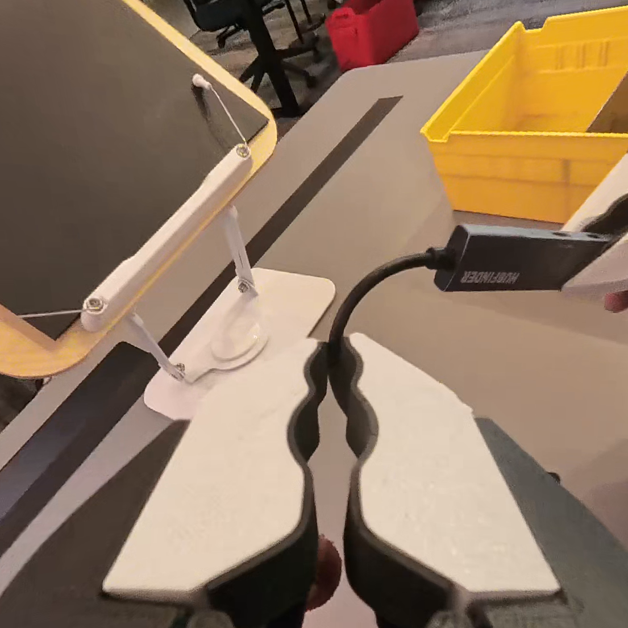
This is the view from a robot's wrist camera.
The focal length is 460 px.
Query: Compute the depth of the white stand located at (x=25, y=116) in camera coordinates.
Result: Somewhere near 412 millimeters.
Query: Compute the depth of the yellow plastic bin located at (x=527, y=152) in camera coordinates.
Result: Somewhere near 430 millimeters.
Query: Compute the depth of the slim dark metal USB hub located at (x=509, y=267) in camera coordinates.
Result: Somewhere near 156 millimeters.
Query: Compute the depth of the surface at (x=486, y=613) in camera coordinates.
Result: Somewhere near 54 millimeters.
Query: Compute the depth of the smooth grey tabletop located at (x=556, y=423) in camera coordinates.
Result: Somewhere near 331 millimeters.
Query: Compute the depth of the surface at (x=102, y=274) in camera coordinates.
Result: Somewhere near 373 millimeters.
